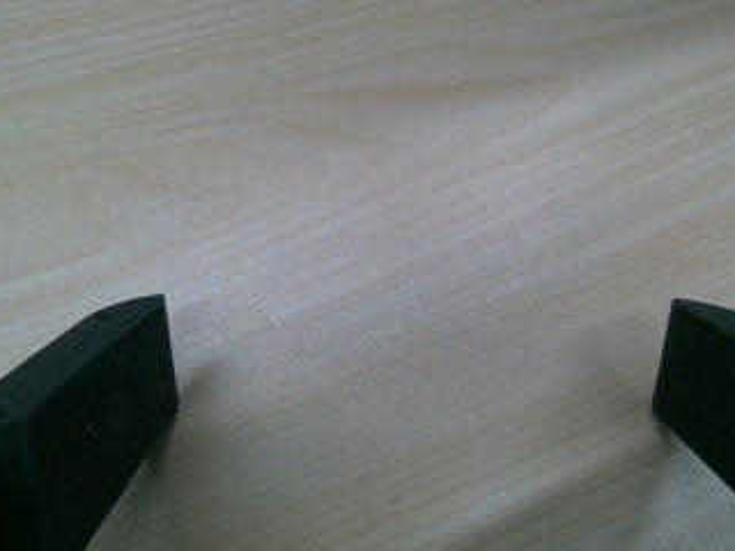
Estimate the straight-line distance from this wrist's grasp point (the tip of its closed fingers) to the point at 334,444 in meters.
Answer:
0.046

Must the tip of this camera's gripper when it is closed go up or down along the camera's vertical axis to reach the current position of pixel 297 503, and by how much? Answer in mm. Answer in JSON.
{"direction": "down", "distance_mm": 50}

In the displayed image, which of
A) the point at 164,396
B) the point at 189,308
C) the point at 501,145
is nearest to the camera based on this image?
the point at 164,396

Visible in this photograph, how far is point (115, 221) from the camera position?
6.48 inches

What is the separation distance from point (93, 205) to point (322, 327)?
0.091 metres

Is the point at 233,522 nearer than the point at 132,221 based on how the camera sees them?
Yes

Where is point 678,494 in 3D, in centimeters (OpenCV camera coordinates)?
(8.0, 5.7, 12.8)

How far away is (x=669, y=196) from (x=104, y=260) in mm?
192

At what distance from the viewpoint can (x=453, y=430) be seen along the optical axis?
135 mm

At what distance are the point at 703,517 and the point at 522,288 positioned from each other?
0.075 meters

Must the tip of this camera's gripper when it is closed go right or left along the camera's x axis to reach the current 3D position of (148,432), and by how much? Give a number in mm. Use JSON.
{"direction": "left", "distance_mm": 50}

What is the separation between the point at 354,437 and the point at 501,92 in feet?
0.471

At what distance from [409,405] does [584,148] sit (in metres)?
0.117

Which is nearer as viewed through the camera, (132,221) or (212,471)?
(212,471)

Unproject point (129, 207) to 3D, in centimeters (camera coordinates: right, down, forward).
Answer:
(-8.0, -2.3, 16.7)

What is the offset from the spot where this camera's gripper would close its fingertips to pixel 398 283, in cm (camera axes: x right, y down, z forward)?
(0.0, -0.5, 4.2)

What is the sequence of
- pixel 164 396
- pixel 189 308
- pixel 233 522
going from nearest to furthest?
pixel 164 396
pixel 233 522
pixel 189 308

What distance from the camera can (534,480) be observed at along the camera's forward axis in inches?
5.07

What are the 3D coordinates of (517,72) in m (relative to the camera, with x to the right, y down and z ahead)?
(0.061, -0.083, 0.203)

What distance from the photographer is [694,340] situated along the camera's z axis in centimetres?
9.1

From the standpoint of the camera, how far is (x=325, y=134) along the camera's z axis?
0.607 feet

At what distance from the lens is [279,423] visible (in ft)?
0.441

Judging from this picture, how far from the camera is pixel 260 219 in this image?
16.6cm

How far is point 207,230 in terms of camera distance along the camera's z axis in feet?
0.536

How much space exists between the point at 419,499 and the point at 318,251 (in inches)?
3.10

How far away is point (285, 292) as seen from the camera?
15.3 cm
